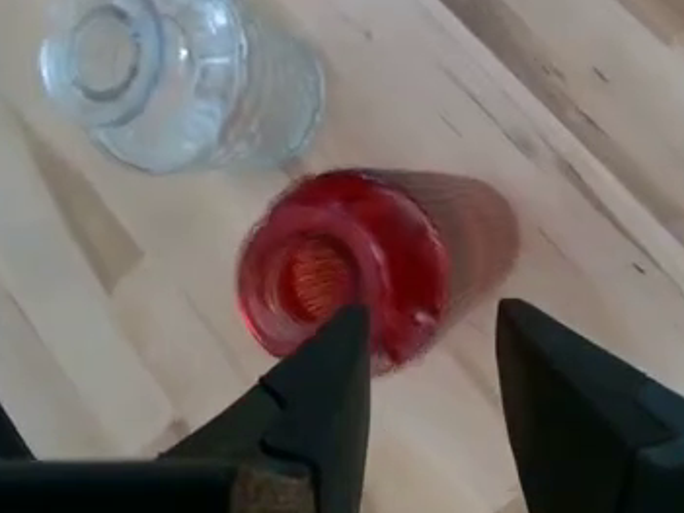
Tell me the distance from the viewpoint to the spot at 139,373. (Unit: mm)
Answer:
That's 322 mm.
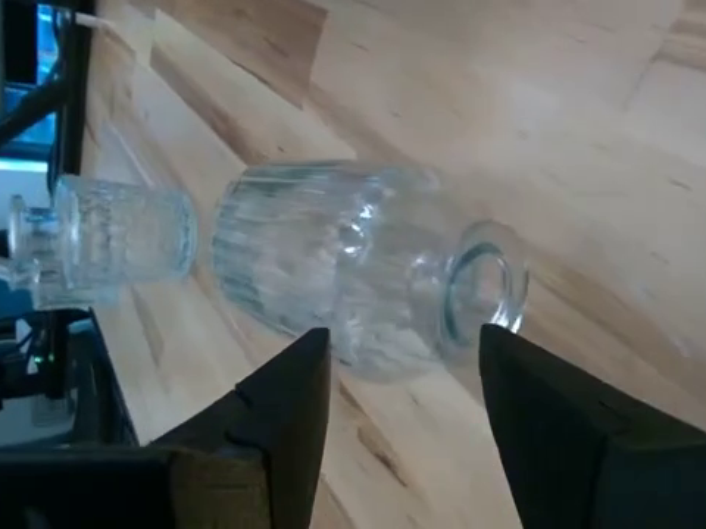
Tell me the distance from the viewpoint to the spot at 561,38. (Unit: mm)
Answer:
That's 126 mm.
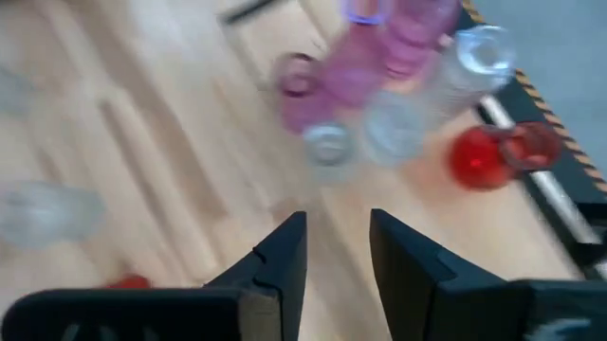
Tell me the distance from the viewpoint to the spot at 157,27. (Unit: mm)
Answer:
That's 422 mm.
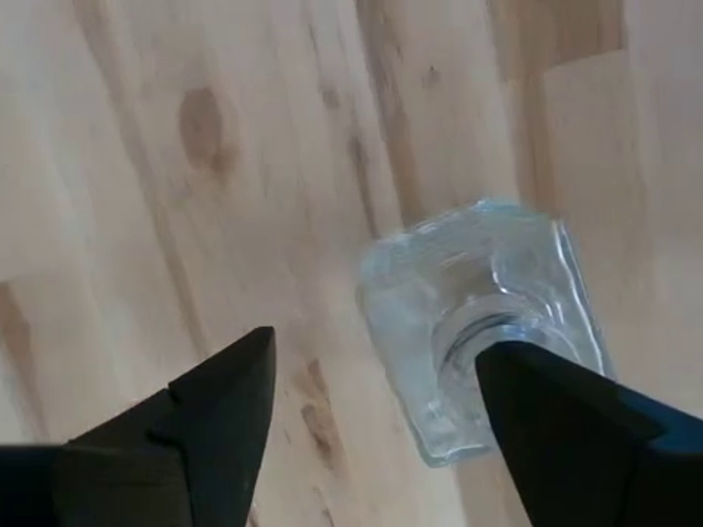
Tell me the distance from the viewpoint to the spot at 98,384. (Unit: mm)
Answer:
That's 199 mm.
